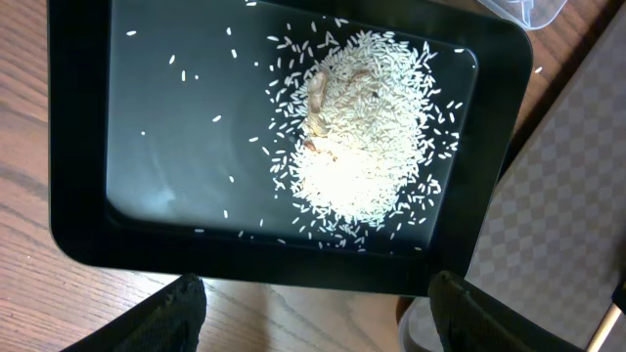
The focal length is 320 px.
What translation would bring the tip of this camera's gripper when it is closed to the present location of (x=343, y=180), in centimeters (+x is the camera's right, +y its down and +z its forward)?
(2.2, -3.1, 14.0)

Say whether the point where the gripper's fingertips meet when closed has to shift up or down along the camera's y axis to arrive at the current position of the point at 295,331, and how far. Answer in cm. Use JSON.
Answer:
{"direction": "down", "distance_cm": 10.0}

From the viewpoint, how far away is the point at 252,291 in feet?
0.840

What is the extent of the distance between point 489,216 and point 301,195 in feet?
0.515

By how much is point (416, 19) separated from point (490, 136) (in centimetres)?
9.3

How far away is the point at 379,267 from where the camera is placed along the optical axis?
0.248 m

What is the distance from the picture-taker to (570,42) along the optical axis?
0.235 meters

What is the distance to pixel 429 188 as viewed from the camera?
0.814ft

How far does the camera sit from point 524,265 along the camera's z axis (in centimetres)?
27.7

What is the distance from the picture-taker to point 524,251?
0.274 meters

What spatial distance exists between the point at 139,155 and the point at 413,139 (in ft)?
0.637

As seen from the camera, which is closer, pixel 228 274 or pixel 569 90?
pixel 228 274

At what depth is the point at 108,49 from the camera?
19.7 cm

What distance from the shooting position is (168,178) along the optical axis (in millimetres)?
222

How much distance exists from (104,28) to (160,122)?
6.3 centimetres

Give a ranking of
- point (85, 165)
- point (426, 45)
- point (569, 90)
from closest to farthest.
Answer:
1. point (85, 165)
2. point (426, 45)
3. point (569, 90)

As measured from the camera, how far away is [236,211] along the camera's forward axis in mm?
234

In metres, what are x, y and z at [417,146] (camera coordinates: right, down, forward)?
(0.076, -0.023, 0.237)

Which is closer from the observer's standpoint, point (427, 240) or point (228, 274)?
point (228, 274)

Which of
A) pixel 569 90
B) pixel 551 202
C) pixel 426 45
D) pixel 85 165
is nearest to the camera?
pixel 85 165

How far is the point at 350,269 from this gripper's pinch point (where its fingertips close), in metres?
0.152

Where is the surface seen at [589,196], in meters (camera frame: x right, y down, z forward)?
(0.233, 0.017, 0.267)

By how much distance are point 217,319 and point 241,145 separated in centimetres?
14.7

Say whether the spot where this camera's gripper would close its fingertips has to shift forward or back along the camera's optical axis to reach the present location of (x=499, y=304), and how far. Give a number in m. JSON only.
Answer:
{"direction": "back", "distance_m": 0.025}

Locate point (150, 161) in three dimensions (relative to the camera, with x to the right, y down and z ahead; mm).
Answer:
(-114, -10, 218)

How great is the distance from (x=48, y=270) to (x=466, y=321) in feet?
0.921
